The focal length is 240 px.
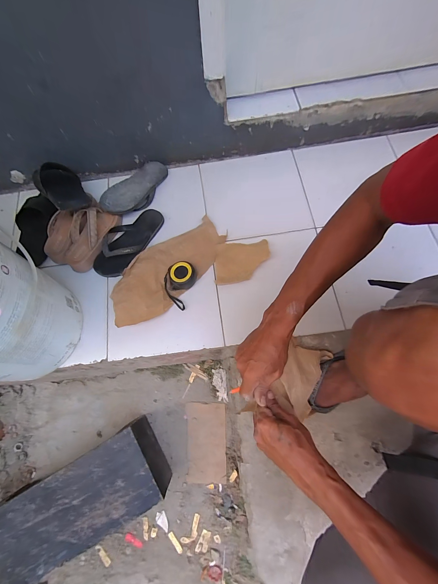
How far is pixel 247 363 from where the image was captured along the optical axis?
0.398 m

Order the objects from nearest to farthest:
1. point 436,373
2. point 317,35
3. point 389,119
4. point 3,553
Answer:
1. point 436,373
2. point 3,553
3. point 317,35
4. point 389,119

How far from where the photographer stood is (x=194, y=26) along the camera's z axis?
56.0cm

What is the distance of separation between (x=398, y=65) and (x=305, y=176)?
346mm

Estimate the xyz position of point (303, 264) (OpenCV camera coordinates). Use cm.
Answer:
(14.1, -4.0, 41.4)

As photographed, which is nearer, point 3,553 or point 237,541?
point 3,553

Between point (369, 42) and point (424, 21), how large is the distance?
128 mm

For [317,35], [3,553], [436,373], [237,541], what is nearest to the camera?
[436,373]

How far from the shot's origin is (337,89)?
78.7cm

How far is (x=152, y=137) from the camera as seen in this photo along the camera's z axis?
0.721m

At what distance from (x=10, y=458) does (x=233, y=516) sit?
26.99 inches

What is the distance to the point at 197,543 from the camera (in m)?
0.593

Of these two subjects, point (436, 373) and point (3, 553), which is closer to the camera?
point (436, 373)

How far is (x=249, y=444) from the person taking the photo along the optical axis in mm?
580

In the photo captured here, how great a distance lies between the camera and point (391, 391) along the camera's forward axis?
0.191 meters

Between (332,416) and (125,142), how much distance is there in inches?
36.95

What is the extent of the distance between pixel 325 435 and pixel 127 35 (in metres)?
1.007

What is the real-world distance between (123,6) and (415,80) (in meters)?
0.814

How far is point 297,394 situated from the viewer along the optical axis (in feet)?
1.525

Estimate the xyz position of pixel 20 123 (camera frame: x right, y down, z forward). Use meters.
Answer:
(-0.504, -0.413, 0.632)

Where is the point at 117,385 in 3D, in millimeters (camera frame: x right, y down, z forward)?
(-333, 314, 722)

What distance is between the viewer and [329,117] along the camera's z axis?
764 mm

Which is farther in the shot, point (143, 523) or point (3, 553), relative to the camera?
point (143, 523)
